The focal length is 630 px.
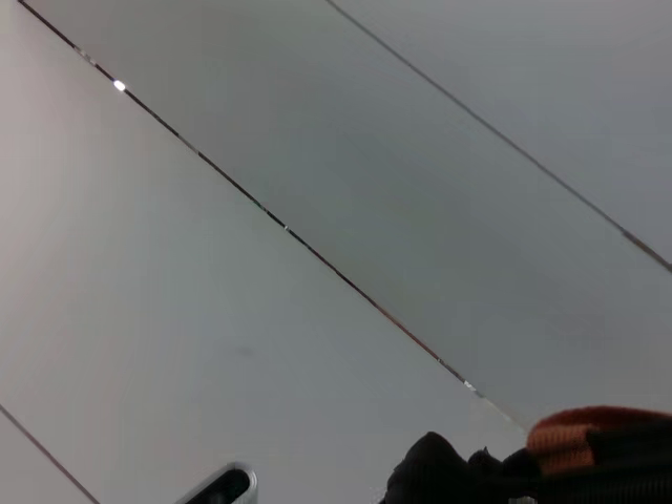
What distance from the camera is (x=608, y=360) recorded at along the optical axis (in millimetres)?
623

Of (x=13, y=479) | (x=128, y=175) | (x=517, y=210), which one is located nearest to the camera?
(x=517, y=210)

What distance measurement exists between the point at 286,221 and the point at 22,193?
13.84 inches

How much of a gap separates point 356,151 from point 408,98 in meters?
0.12

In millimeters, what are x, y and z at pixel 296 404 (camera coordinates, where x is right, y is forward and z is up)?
(-59, 812, -193)

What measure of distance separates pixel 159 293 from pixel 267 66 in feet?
1.10

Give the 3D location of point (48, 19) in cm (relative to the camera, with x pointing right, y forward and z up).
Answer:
(-43.4, 94.6, 34.6)

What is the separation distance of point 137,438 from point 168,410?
4.7 cm

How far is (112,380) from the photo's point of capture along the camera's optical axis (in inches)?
31.11

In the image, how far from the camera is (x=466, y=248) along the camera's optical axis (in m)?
0.66

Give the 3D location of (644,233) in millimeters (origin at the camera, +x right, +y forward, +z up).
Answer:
(233, 496, 15)

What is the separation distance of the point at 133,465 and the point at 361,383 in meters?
0.29

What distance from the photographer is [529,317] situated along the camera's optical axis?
0.66m

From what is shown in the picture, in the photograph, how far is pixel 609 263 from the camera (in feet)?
1.77

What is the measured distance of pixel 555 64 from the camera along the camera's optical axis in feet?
1.48

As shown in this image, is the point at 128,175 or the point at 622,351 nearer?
the point at 622,351

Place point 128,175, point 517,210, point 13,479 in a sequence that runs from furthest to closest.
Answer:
point 128,175
point 13,479
point 517,210

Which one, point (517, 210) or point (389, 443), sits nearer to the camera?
point (517, 210)

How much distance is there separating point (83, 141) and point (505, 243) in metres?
0.61

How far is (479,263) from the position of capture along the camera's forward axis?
0.66m

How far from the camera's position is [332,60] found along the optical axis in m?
0.60

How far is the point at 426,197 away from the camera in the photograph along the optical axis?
0.65 meters

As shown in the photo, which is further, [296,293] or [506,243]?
[296,293]
